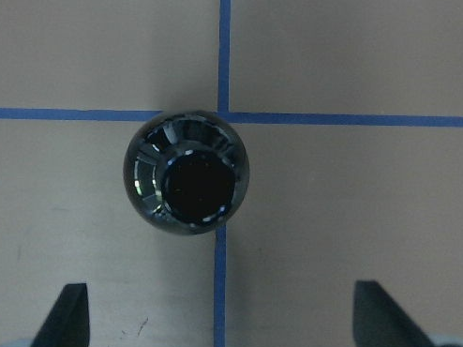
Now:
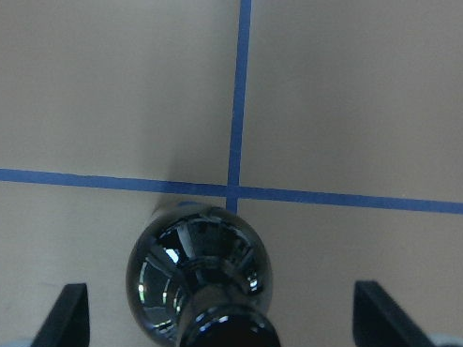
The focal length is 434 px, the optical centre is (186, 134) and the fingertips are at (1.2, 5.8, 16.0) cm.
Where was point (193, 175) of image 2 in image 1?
[185, 103]
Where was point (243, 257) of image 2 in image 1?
[223, 149]
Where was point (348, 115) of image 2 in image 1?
[332, 40]
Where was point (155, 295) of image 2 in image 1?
[150, 188]
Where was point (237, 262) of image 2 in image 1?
[218, 150]
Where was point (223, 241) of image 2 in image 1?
[206, 134]
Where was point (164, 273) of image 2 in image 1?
[152, 164]
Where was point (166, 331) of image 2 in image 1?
[162, 214]
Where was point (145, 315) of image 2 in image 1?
[145, 205]
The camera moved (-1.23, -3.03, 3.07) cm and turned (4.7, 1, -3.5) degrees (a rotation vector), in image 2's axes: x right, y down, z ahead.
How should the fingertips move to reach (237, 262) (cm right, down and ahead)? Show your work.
Match in image 1: (218, 150)
Lens distortion: small
Without the rotation = (218, 150) rotated by (-4.7, -1, 3.5) degrees = (208, 187)
Disparity in y = 187 − 262 = -75 px
Pixels from centre = 187 − 134 = 53 px
Depth = (focal length × move down − pixels from centre × move ahead) ÷ disparity = (434 × (-3.03) − 53 × 3.07) ÷ (-75) = (-1315.02 − 162.71) ÷ (-75) = -1477.73 ÷ (-75) = 19.7 cm
Right of the camera = (x − centre x) × depth ÷ focal length = (237 − 186) × 19.7 ÷ 434 = 2.3 cm
Down from the camera = (y − centre y) × depth ÷ focal length = (262 − 134) × 19.7 ÷ 434 = 5.8 cm
Offset = (right, down, depth) − fingertips = (2.3, 5.8, 19.7) − (1.2, 5.8, 16.0) = (1.1, 0.0, 3.7) cm
Between the fingers? no
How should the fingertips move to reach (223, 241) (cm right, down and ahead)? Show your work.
Match in image 1: (206, 134)
Lens distortion: small
Without the rotation = (206, 134) rotated by (-4.7, -1, 3.5) degrees = (197, 171)
Disparity in y = 171 − 241 = -70 px
Pixels from centre = 171 − 134 = 37 px
Depth = (focal length × move down − pixels from centre × move ahead) ÷ disparity = (434 × (-3.03) − 37 × 3.07) ÷ (-70) = (-1315.02 − 113.59) ÷ (-70) = -1428.61 ÷ (-70) = 20.4 cm
Right of the camera = (x − centre x) × depth ÷ focal length = (223 − 186) × 20.4 ÷ 434 = 1.7 cm
Down from the camera = (y − centre y) × depth ÷ focal length = (241 − 134) × 20.4 ÷ 434 = 5.0 cm
Offset = (right, down, depth) − fingertips = (1.7, 5.0, 20.4) − (1.2, 5.8, 16.0) = (0.5, -0.8, 4.4) cm
Between the fingers? no
